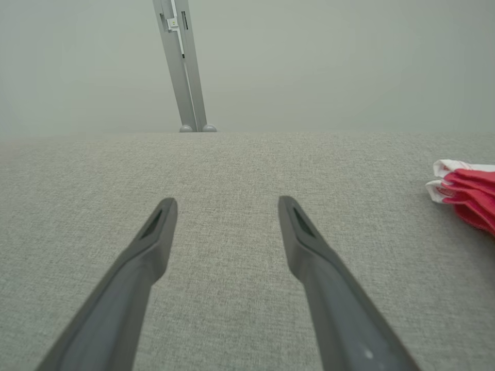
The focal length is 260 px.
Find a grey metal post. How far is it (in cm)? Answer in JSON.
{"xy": [178, 62], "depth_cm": 61.7}
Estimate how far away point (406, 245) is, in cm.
17.1
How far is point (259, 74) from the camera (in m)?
0.589
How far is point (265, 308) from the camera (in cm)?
14.9
